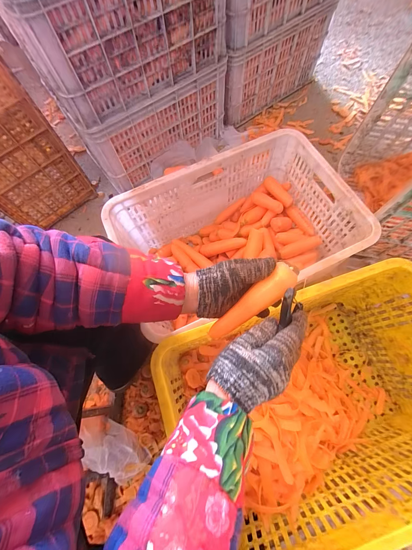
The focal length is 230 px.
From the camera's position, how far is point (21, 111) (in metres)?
0.57

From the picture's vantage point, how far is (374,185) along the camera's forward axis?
810mm

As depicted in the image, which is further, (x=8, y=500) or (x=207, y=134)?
(x=207, y=134)

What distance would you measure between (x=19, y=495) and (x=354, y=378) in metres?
0.71

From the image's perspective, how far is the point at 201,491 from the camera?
18.5 cm

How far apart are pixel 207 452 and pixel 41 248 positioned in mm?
258

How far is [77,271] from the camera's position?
25.1 centimetres

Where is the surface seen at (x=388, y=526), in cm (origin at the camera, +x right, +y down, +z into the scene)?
(25.3, 34.8, 31.9)

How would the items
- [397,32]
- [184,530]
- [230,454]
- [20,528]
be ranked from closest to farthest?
1. [20,528]
2. [184,530]
3. [230,454]
4. [397,32]

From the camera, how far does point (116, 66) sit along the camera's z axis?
568 mm

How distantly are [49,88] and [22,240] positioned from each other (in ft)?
2.47

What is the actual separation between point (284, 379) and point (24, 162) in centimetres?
84.0

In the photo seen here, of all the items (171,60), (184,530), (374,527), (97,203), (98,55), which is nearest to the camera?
(184,530)

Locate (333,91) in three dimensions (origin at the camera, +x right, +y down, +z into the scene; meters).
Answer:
(0.579, -0.834, 1.047)

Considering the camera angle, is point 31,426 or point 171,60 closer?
point 31,426

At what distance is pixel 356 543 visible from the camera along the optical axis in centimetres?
31.5

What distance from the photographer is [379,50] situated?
3.666 feet

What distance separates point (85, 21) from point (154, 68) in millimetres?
191

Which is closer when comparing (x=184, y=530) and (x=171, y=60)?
(x=184, y=530)

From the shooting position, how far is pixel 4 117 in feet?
1.82

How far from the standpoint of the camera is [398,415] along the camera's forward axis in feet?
1.90

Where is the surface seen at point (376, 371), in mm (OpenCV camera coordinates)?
(463, 261, 627)

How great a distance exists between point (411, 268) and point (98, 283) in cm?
53.6
